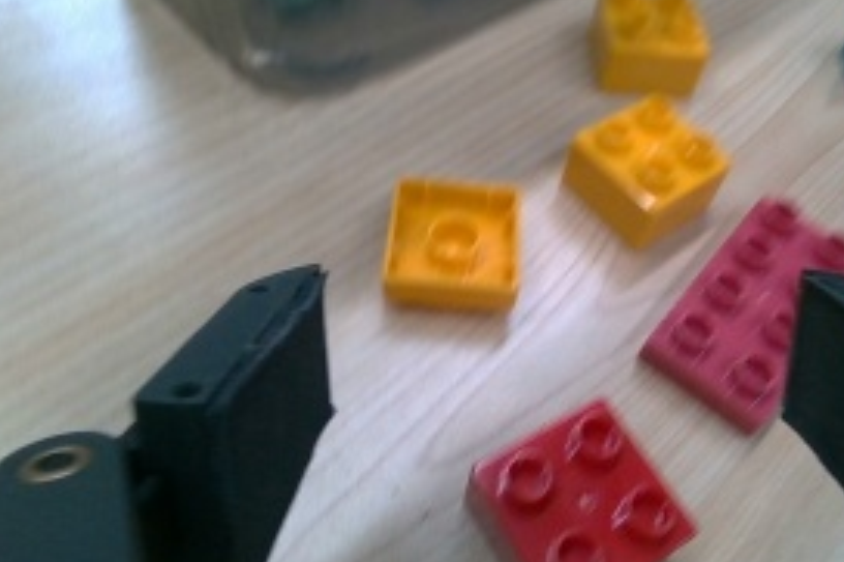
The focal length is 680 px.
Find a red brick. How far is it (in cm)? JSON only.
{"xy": [581, 510], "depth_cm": 12.4}
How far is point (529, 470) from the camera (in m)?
0.128
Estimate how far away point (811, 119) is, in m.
0.226
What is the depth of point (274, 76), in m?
0.208
